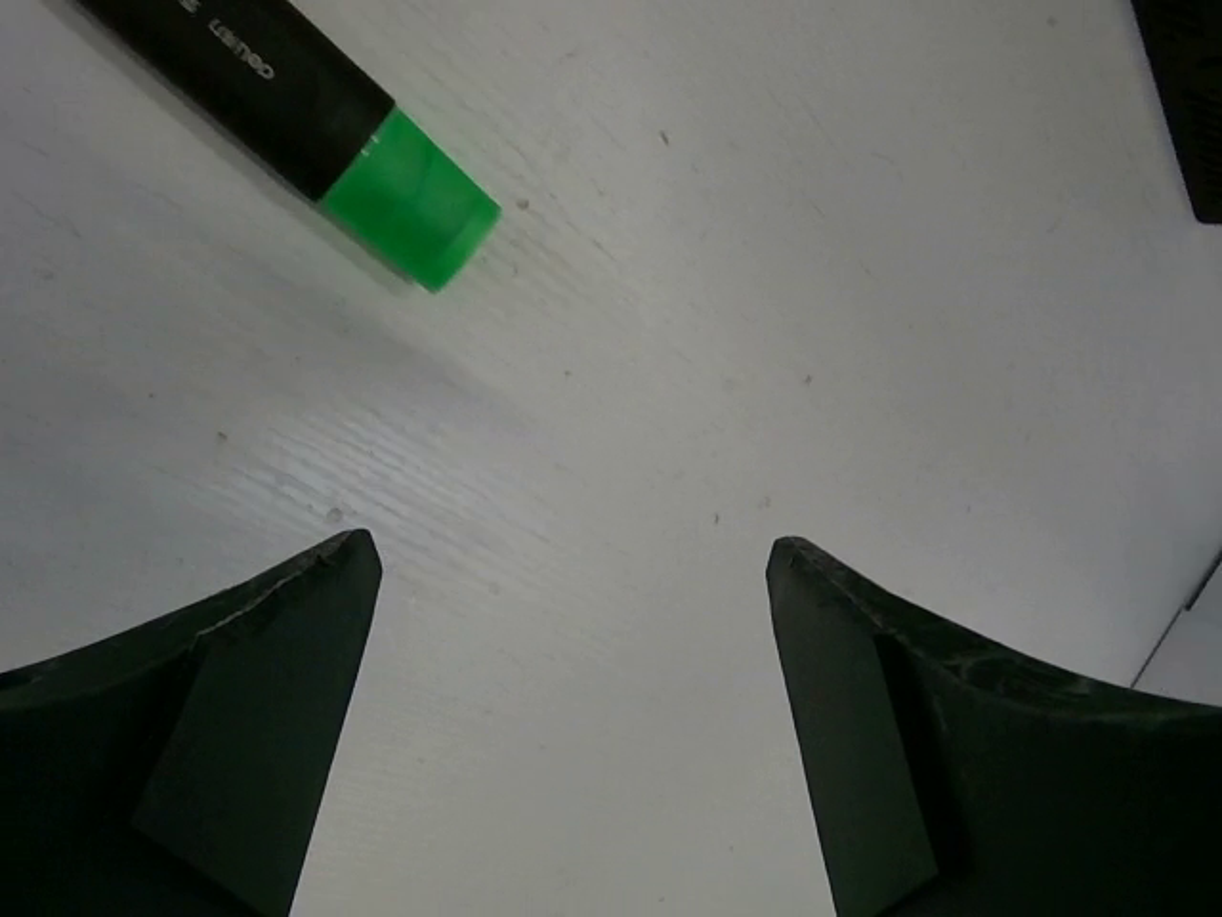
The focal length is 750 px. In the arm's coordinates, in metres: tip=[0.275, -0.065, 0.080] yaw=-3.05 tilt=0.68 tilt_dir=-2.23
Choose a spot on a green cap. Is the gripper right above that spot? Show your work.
Green cap: at (401, 199)
Going straight down, the gripper lands at: (462, 443)
Offset right in the picture ≈ -0.014 m
Offset up in the picture ≈ 0.064 m
Picture right, in the arm's axes = (cos(yaw), sin(yaw)) = (cos(-3.05), sin(-3.05)) = (-0.996, -0.091)
Picture up, in the arm's axes = (-sin(yaw), cos(yaw)) = (0.091, -0.996)
Move = offset right * picture right + offset up * picture up = -0.014 * (-0.996, -0.091) + 0.064 * (0.091, -0.996) = (0.020, -0.062) m
New position = tip + move = (0.275, -0.065) + (0.020, -0.062) = (0.295, -0.127) m
Length of the move = sqrt(0.020^2 + (-0.062)^2) = 0.065 m
Lined up (within 0.02 m)? 0.065 >= 0.02, so no
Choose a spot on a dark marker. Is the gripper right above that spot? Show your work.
Dark marker: at (252, 62)
Going straight down, the gripper lands at: (462, 443)
Offset right in the picture ≈ -0.038 m
Offset up in the picture ≈ 0.089 m
Picture right, in the arm's axes = (cos(yaw), sin(yaw)) = (cos(-3.05), sin(-3.05)) = (-0.996, -0.091)
Picture up, in the arm's axes = (-sin(yaw), cos(yaw)) = (0.091, -0.996)
Move = offset right * picture right + offset up * picture up = -0.038 * (-0.996, -0.091) + 0.089 * (0.091, -0.996) = (0.046, -0.085) m
New position = tip + move = (0.275, -0.065) + (0.046, -0.085) = (0.321, -0.150) m
Length of the move = sqrt(0.046^2 + (-0.085)^2) = 0.097 m
Lined up (within 0.02 m)? 0.097 >= 0.02, so no
